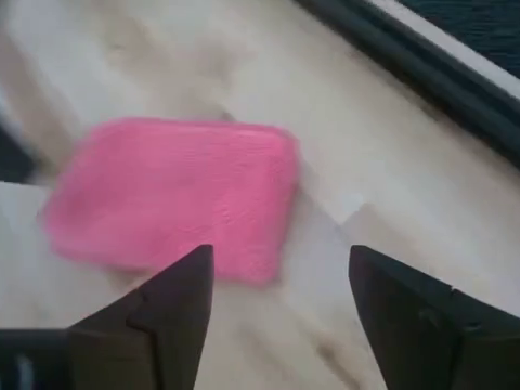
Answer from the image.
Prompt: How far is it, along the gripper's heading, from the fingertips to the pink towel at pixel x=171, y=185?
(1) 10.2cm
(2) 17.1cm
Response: 1

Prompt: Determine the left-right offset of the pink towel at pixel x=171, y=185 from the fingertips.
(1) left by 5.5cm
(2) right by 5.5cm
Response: 1

